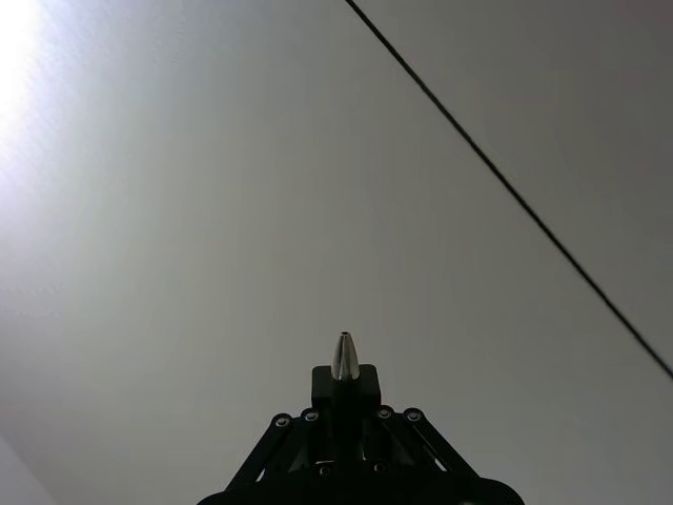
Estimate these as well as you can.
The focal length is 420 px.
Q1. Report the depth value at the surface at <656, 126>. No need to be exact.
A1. 0.29 metres.

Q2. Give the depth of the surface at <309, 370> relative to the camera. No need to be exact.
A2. 0.47 metres.

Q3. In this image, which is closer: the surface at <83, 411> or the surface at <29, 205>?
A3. The surface at <29, 205>.

